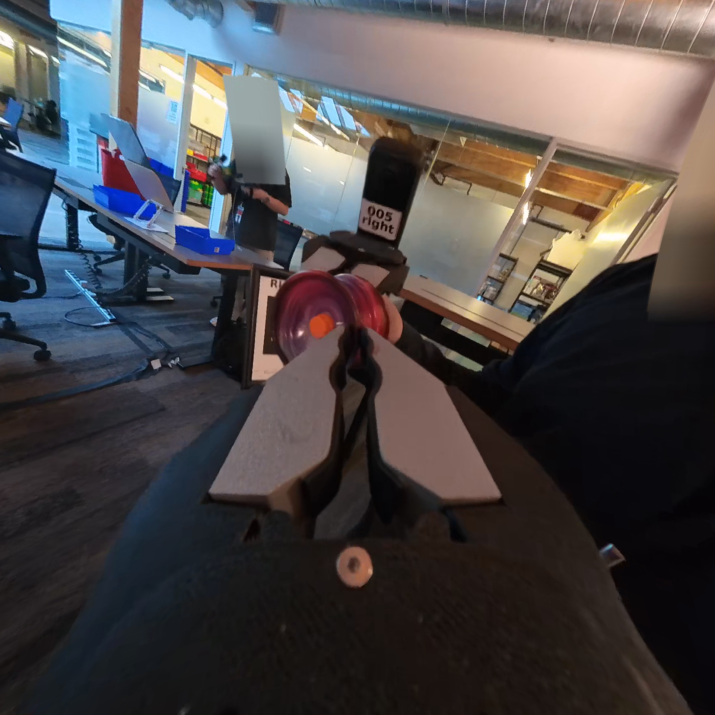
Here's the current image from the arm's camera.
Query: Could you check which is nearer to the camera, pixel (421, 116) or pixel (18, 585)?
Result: Going with pixel (18, 585).
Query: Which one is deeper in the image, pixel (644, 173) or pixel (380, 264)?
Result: Pixel (644, 173) is the farther one.
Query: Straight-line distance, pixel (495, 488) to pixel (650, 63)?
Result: I get 3.52 metres.
